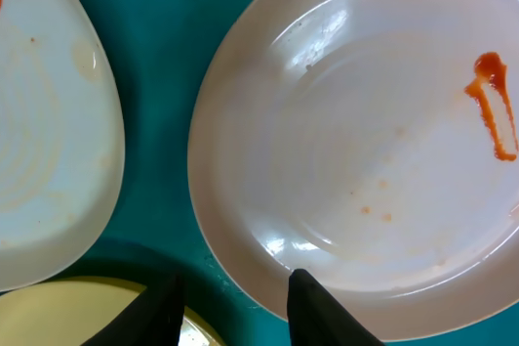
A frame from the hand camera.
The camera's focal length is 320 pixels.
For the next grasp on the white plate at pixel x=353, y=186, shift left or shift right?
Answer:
Right
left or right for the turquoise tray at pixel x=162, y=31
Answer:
Left
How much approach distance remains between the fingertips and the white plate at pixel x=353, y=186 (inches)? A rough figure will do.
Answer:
3 in
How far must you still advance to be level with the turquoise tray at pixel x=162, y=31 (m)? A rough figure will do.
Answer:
0.08 m
